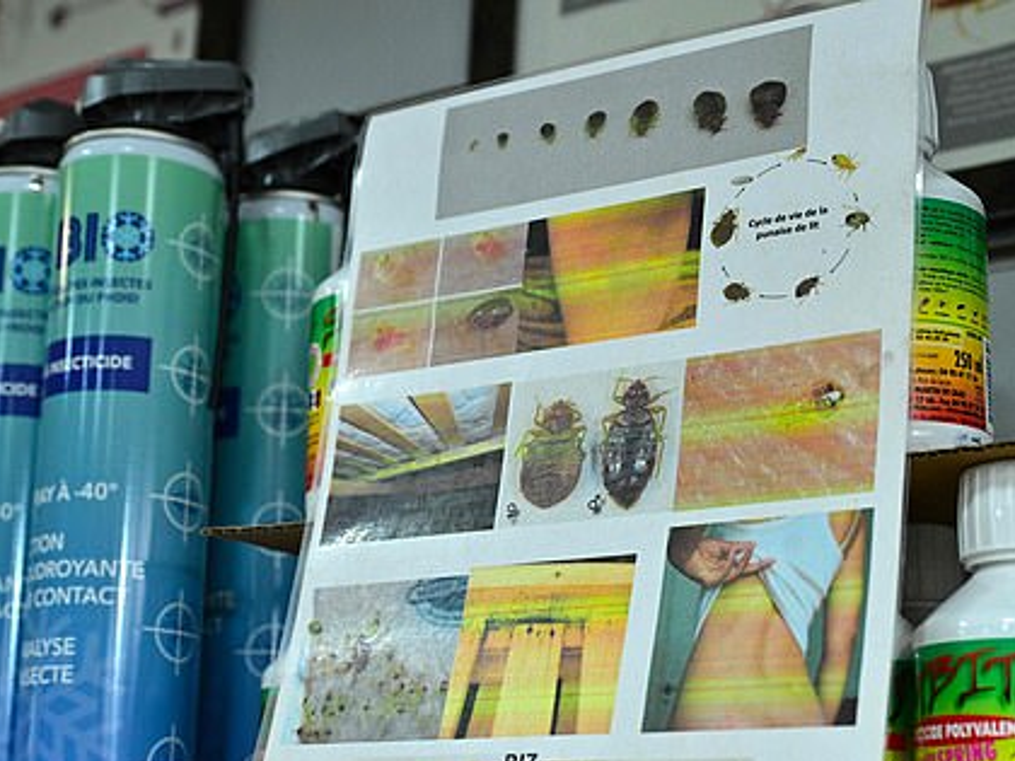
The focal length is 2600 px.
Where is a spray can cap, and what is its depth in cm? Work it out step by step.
Location: (172, 100)
Edges: (83, 88), (247, 109)
Apparent span = √((247 - 83)² + (109 - 88)²) = 165 px
Actual span ≈ 6.3 cm
Distance from the camera = focal length · actual span / apparent span = 2600 · 6.3 / 165 = 99.3 cm
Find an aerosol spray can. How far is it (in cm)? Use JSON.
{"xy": [119, 496], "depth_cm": 94.3}
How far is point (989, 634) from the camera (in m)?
0.760
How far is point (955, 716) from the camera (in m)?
0.763
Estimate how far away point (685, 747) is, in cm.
77.8
